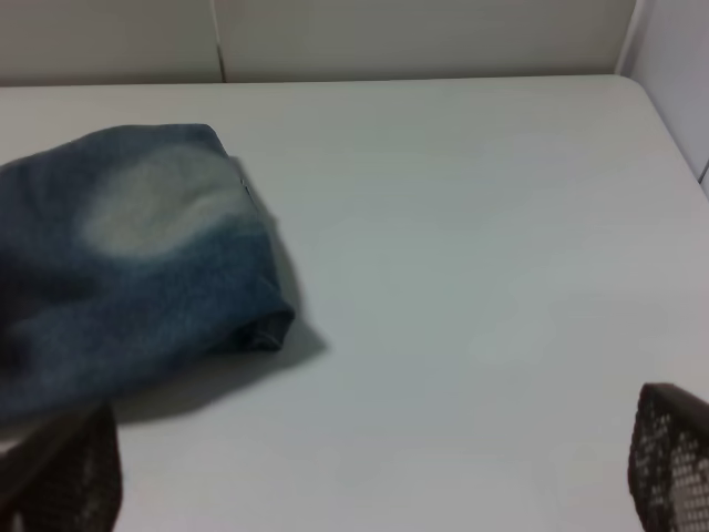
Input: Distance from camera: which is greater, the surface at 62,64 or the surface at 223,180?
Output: The surface at 62,64
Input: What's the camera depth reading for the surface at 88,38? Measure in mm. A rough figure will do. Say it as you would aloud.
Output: Six hundred fifty-two millimetres
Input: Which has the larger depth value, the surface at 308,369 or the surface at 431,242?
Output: The surface at 431,242
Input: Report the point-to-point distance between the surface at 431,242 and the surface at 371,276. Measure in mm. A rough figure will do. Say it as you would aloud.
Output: Fifty-eight millimetres
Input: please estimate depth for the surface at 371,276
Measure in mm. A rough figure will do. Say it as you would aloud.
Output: Four hundred ninety-two millimetres
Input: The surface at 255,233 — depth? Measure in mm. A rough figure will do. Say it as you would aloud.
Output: Four hundred sixty-seven millimetres
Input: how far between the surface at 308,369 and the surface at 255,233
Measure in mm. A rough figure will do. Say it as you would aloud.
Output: One hundred three millimetres
